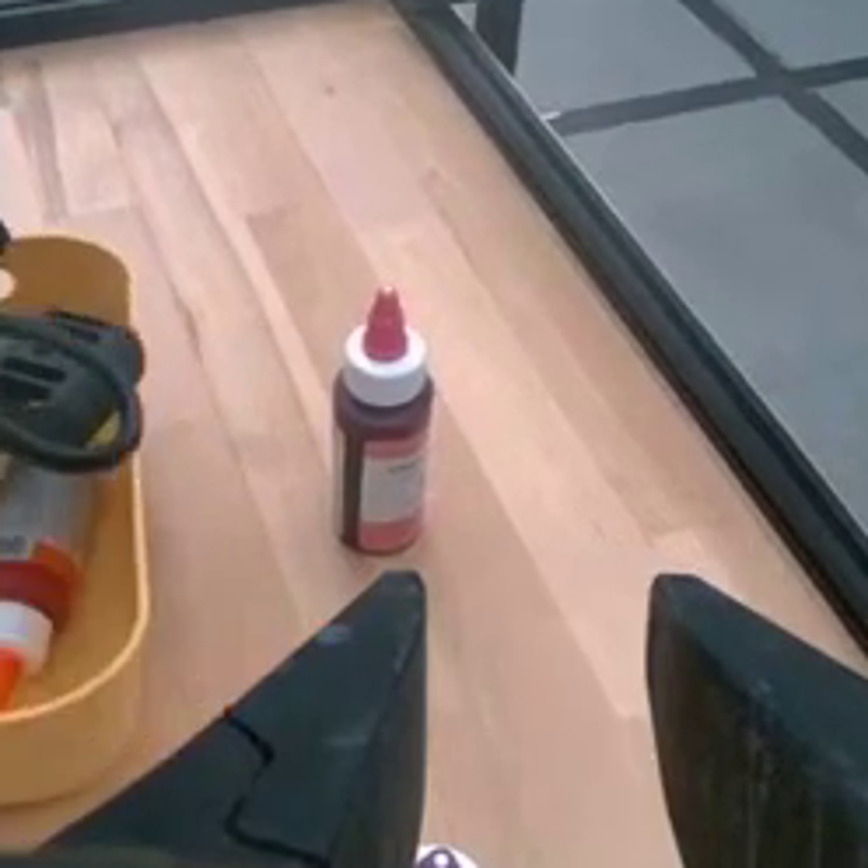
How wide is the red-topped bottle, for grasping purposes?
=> It measures about 0.03 meters.
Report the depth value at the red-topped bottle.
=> Roughly 0.38 meters.
